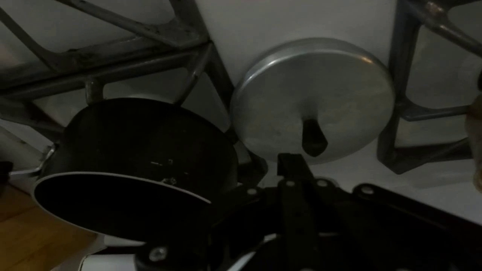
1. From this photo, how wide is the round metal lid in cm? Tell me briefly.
My estimate is 14.7 cm.
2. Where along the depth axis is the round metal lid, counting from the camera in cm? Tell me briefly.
23.9 cm.
